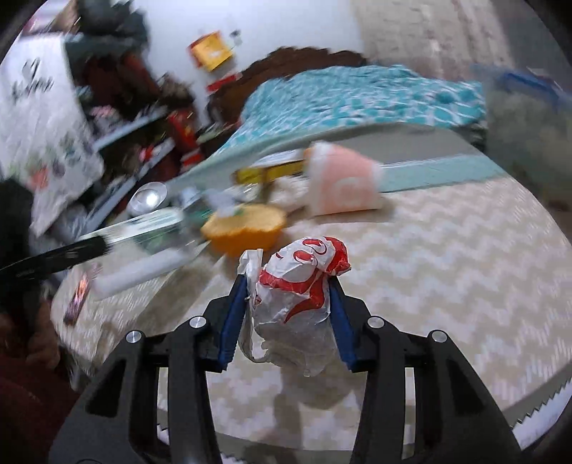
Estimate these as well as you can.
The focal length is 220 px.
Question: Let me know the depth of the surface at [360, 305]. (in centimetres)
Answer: I'd say 8.6 cm.

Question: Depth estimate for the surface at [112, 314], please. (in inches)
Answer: 9.5 in.

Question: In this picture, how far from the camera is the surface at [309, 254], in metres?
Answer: 0.101 m, roughly.

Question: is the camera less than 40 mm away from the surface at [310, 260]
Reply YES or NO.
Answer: NO

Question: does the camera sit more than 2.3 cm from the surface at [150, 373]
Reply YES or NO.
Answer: YES

